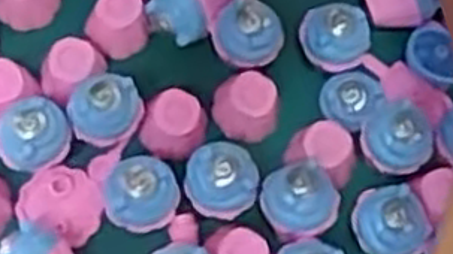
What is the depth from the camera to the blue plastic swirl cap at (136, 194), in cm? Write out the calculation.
Opposite edges: (102, 194), (180, 194)
Real span across the view ≈ 2.1 cm
Span in the image = 180 - 102 = 78 px
Focal length ≈ 980 px
Distance = focal length * real span / span in the image = 980 * 2.1 / 78 = 26.4 cm
